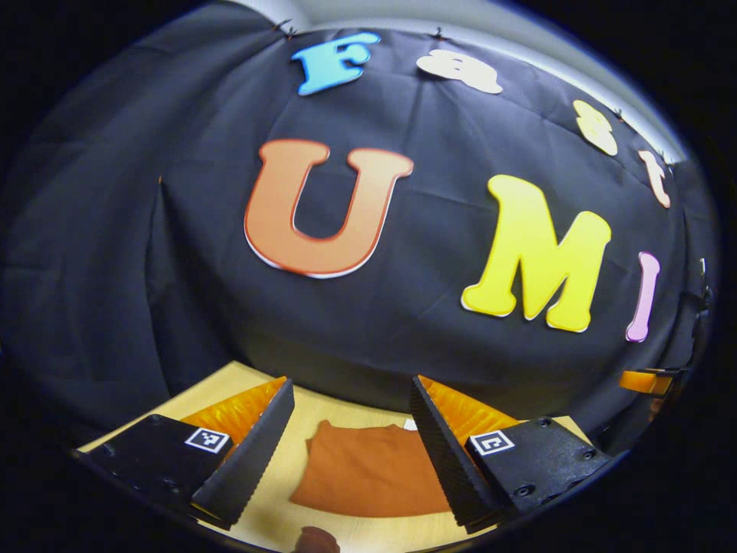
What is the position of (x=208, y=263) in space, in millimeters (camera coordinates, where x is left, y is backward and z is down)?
(262, -341, -25)

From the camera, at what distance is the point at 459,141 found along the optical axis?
0.984 feet

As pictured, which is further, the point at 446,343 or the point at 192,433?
the point at 446,343

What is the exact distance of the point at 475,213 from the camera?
304 millimetres

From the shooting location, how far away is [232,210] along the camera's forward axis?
1.080 ft

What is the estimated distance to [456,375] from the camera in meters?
0.347

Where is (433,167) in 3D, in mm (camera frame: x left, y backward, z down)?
(-93, -309, -175)

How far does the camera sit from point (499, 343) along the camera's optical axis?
336 mm

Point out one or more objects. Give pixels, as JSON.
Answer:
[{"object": "black cloth wall", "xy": [100, 268]}, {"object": "bench", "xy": [278, 499]}]

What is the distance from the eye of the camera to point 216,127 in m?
0.306

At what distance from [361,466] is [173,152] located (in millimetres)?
786

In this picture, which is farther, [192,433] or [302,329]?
[302,329]

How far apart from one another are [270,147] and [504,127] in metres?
0.378

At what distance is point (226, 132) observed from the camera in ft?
1.023

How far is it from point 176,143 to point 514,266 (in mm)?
637

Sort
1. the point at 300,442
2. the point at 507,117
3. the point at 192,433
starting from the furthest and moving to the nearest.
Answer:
the point at 300,442
the point at 507,117
the point at 192,433

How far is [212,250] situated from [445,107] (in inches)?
18.29

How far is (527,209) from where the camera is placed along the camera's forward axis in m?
0.294
